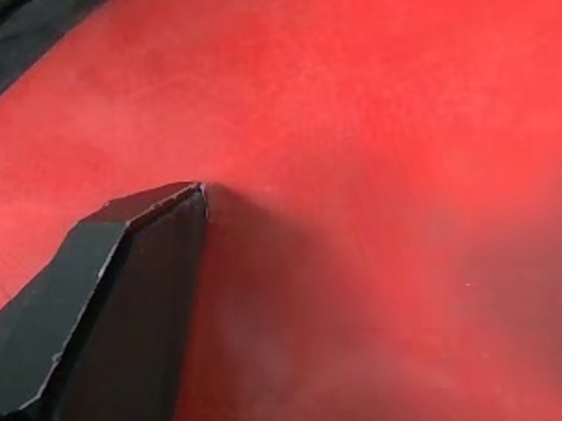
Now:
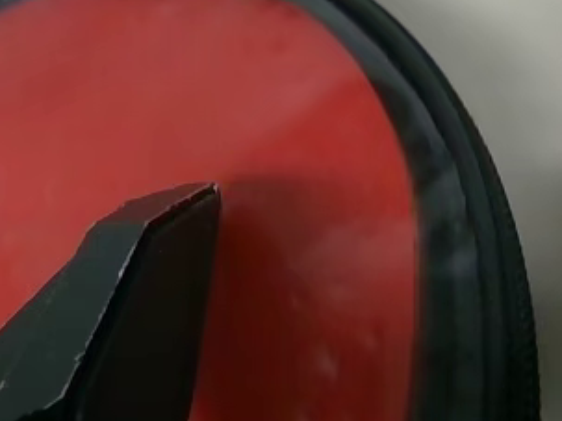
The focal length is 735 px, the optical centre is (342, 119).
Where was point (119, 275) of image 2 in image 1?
on the gripper
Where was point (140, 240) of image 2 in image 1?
on the gripper
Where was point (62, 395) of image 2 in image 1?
on the gripper
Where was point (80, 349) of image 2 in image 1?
on the gripper
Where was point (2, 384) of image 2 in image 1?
on the gripper
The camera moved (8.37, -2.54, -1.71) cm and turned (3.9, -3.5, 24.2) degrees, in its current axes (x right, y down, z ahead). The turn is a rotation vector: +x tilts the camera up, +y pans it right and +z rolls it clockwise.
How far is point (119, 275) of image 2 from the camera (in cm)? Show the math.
Match in image 1: it moves with the camera, so can't triangulate
Depth by eye ≈ 7.0 cm
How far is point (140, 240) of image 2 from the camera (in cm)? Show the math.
Match in image 1: it moves with the camera, so can't triangulate
Depth by eye ≈ 7.5 cm
